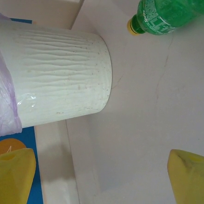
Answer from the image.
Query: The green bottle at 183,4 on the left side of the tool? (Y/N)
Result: N.
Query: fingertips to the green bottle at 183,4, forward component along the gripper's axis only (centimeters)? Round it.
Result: 14
